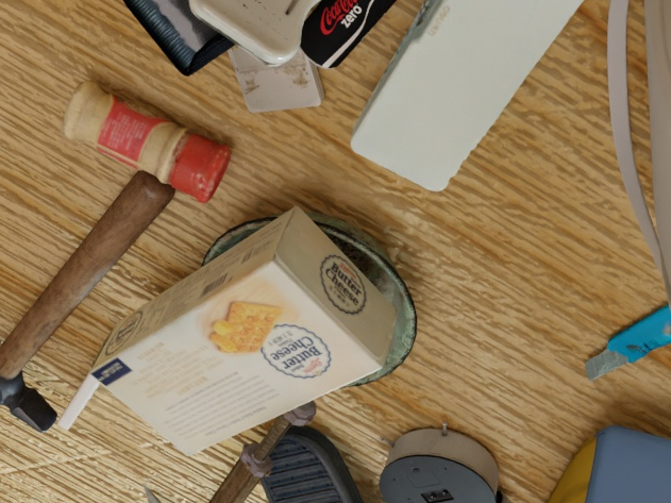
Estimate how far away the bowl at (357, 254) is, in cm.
69.3
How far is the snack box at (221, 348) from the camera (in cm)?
67.6
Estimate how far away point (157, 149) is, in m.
0.622
